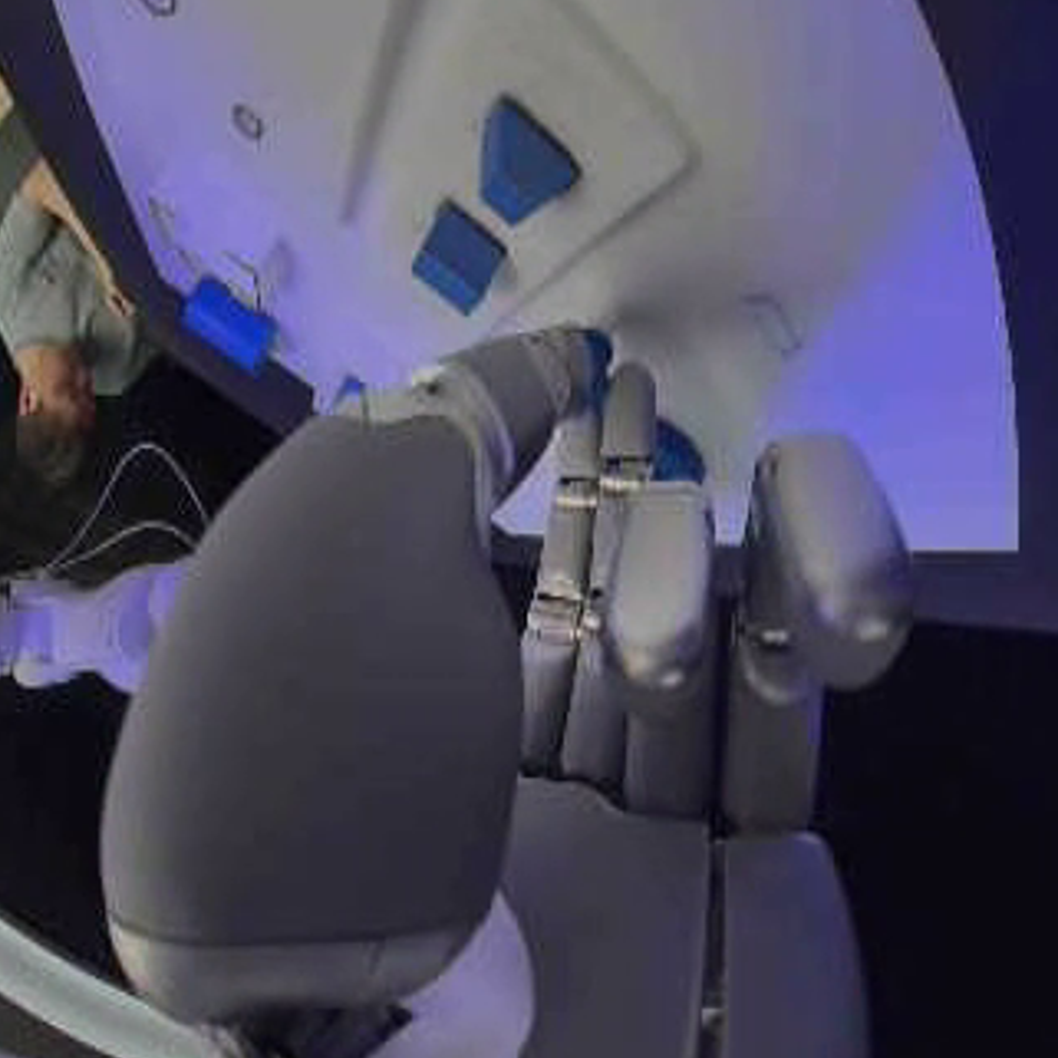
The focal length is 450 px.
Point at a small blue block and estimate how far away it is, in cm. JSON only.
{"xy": [529, 166], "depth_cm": 8.4}
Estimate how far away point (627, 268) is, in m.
0.116
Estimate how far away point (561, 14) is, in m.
0.067
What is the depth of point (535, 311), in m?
0.149
